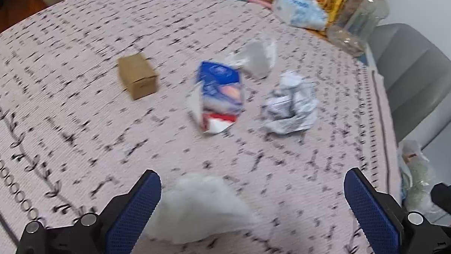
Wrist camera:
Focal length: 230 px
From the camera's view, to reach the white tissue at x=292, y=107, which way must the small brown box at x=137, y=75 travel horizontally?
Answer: Right.
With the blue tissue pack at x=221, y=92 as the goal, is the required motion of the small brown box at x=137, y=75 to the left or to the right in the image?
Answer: Right.
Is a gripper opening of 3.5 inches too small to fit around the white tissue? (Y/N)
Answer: N.
